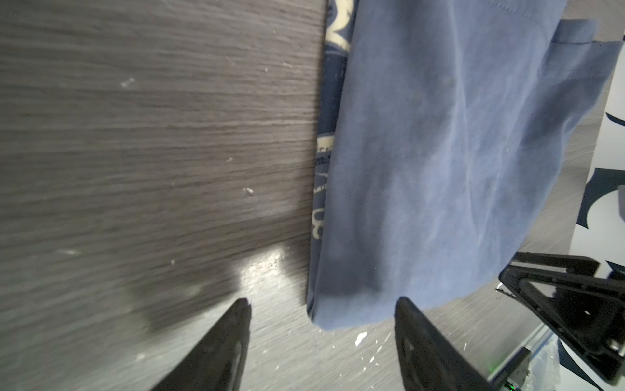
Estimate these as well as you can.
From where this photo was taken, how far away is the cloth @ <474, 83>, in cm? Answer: Roughly 11 cm.
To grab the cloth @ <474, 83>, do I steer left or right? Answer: Right.
